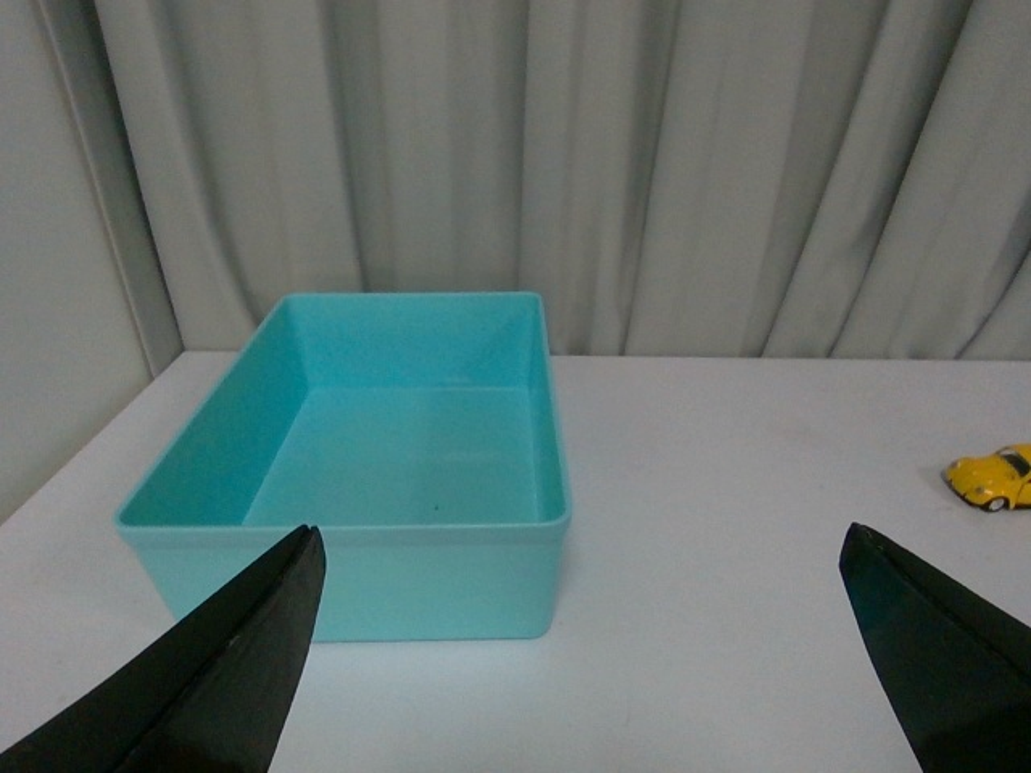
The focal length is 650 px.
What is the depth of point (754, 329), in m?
0.666
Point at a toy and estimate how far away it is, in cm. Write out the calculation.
Pixel: (993, 482)
Edge pixels: (986, 455), (993, 511)
Size in pixels = sqrt((993 - 986)^2 + (511 - 455)^2) = 56 px
Actual size: about 4.3 cm
Depth = focal length * actual size / size in pixels = 650 * 4.3 / 56 = 49.9 cm
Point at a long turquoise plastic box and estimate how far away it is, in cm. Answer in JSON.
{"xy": [389, 422], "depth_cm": 58.3}
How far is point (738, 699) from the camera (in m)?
0.358
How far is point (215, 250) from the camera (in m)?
0.605
